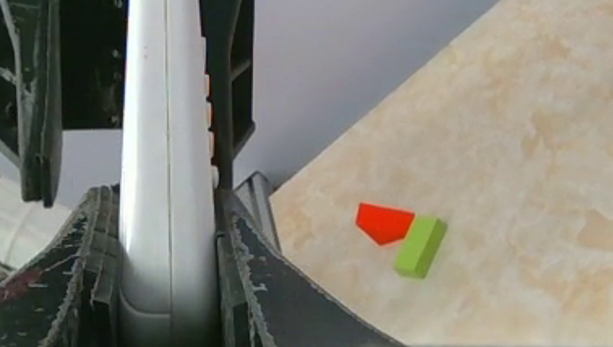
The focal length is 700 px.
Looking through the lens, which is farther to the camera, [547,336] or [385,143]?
[385,143]

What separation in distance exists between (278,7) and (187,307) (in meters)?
0.707

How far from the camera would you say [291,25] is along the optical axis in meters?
0.796

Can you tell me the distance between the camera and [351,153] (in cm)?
77.0

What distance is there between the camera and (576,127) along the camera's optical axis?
578 mm

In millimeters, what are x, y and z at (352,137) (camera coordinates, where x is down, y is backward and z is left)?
(-41, -792, -48)

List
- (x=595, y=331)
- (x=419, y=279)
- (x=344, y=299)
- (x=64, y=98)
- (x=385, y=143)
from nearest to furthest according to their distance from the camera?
1. (x=64, y=98)
2. (x=595, y=331)
3. (x=419, y=279)
4. (x=344, y=299)
5. (x=385, y=143)

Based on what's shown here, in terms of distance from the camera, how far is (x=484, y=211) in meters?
0.588

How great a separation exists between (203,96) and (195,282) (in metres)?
0.040

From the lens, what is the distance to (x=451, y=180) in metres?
0.635

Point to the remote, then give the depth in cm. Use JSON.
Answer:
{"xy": [167, 117], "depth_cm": 12.5}

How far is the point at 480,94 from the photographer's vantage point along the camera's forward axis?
68.5 centimetres

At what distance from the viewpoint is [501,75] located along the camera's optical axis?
681 mm

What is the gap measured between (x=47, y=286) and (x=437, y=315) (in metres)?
0.491

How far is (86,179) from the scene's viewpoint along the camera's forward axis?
84.4 cm

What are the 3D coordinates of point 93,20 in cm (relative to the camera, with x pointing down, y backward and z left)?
(-4.8, -20.9, 6.6)

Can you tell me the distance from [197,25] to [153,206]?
0.154 feet

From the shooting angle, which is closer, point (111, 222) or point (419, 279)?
point (111, 222)
